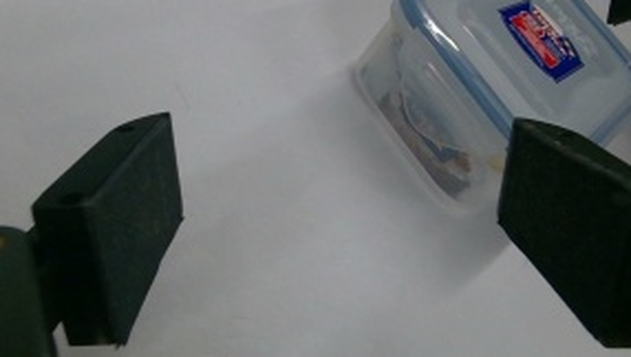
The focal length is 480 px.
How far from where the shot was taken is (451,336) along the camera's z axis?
16.9 centimetres

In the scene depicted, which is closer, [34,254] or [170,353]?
[34,254]

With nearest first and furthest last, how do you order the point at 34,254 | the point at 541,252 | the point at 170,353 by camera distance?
the point at 34,254
the point at 541,252
the point at 170,353

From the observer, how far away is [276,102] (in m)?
0.183

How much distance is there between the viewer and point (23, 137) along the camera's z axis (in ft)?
0.438

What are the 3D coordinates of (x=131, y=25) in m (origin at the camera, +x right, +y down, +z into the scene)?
(-0.067, -0.055, 0.168)

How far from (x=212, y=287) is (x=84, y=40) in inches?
3.67

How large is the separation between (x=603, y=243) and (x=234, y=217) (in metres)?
0.103

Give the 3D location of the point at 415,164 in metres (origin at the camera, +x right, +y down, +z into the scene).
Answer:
(0.042, -0.006, 0.201)

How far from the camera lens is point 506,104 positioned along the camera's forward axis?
160mm

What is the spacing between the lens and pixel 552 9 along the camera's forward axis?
0.203m

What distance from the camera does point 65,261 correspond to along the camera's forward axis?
2.81 inches

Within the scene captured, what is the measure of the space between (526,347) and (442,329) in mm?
39

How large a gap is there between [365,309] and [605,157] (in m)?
0.093

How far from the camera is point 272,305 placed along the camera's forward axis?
0.476 ft

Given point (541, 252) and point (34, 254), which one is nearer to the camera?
point (34, 254)

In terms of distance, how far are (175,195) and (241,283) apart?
0.049 metres

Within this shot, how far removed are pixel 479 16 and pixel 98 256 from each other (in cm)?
15.9

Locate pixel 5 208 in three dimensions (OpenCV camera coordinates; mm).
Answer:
(-81, 8, 124)

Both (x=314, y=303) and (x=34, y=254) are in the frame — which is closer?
(x=34, y=254)

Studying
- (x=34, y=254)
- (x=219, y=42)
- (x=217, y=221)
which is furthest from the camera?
(x=219, y=42)

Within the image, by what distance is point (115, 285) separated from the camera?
0.251ft

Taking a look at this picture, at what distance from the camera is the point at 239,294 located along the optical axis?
14.2cm
